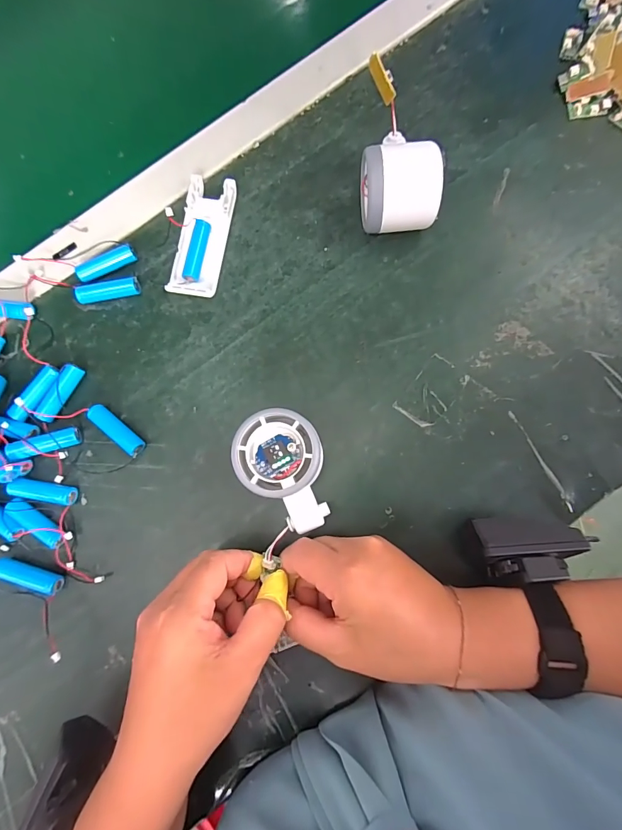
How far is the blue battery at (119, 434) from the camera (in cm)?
31.0
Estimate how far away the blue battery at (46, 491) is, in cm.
30.4
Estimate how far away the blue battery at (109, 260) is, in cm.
33.2
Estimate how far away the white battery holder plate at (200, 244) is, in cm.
33.2
